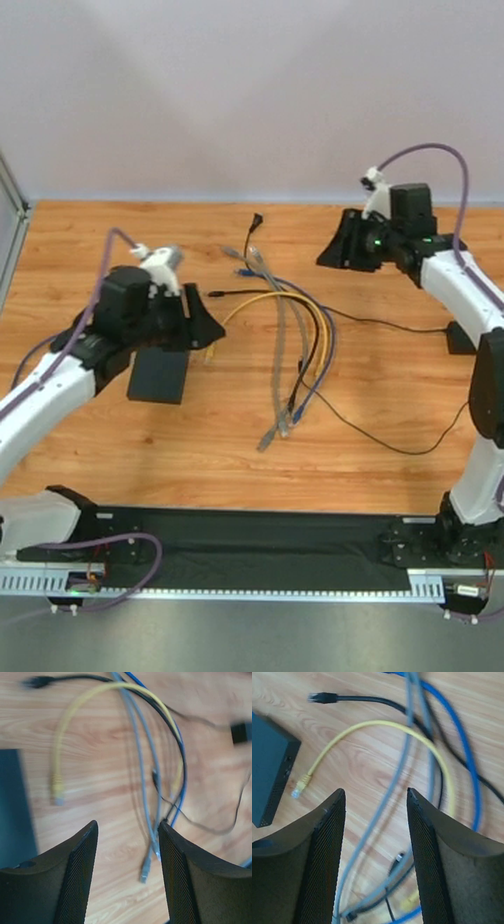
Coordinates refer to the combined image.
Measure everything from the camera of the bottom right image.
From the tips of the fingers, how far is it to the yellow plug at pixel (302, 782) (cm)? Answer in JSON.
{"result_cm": 27.4}
